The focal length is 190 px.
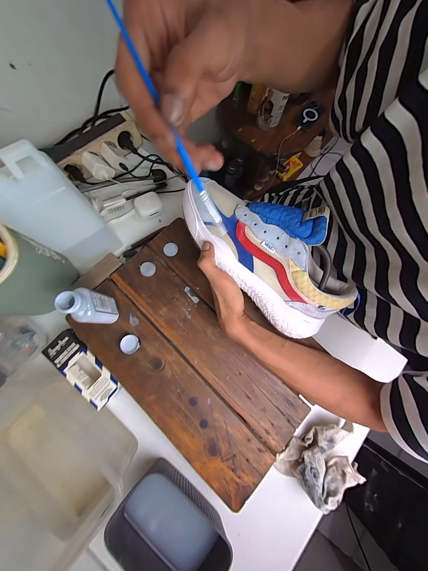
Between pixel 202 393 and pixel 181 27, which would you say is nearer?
pixel 181 27

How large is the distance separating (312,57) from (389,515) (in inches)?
56.43

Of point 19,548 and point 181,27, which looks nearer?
point 181,27

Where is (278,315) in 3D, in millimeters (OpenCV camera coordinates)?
(97, 44, 277)

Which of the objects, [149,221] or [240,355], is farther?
[149,221]

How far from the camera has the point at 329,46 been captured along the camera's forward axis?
235mm

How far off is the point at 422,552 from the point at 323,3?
1.447 metres

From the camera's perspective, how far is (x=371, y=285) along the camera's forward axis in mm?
251

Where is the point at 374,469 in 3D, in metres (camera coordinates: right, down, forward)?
(0.757, 0.864, 0.871)

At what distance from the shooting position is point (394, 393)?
251 mm

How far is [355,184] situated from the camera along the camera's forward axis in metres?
0.252

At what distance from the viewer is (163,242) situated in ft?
1.178

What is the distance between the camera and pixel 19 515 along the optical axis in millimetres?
258

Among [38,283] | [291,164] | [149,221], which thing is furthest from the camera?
[291,164]

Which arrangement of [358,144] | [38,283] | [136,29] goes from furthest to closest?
[38,283]
[358,144]
[136,29]

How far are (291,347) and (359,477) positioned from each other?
23.8 cm

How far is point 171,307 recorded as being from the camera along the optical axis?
0.335 meters

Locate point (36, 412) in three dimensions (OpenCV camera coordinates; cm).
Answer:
(-29.8, 21.3, 31.0)

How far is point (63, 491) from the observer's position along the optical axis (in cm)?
29.3

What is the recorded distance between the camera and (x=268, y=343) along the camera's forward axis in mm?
273

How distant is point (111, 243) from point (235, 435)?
16.73 inches

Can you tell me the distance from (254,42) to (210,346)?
0.367m

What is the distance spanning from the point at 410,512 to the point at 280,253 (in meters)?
1.215
